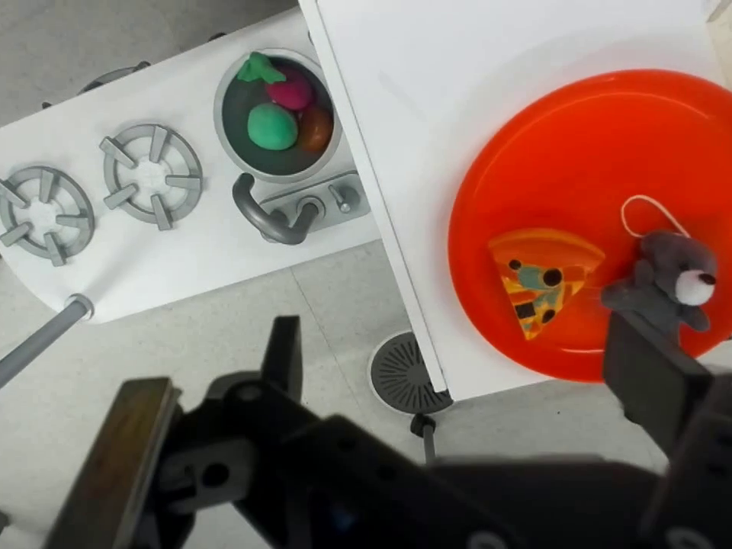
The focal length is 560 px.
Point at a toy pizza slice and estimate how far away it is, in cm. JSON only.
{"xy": [547, 261], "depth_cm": 32.3}
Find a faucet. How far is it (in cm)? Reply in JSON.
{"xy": [282, 233], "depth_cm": 59.0}
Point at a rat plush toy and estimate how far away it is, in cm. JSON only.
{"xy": [669, 288], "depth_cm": 30.6}
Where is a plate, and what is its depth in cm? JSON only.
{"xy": [638, 132], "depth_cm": 30.9}
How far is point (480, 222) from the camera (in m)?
0.336
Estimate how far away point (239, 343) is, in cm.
139.1
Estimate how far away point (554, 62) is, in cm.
31.1
